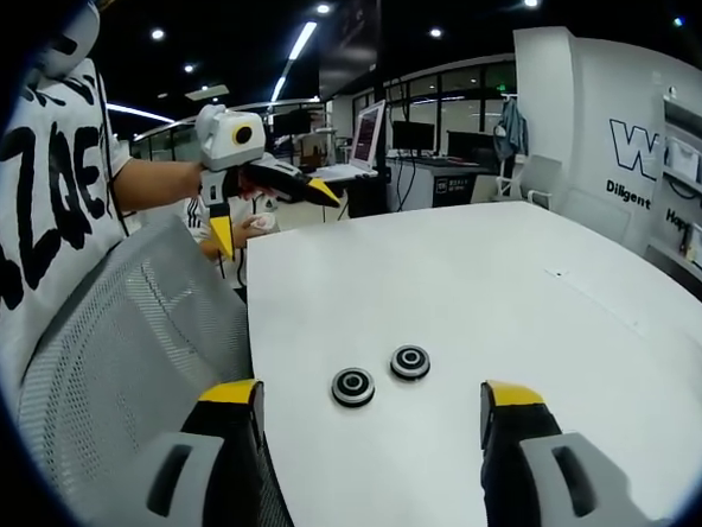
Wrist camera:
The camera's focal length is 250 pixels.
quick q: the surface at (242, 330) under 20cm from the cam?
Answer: No.
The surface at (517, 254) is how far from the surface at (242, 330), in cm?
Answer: My estimate is 58.3cm.
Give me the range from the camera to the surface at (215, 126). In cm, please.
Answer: It's about 22.2cm away.
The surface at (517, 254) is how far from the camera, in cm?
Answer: Estimated at 49.4cm.
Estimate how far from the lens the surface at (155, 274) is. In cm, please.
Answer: Roughly 22.3cm.
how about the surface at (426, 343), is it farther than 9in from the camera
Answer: Yes.
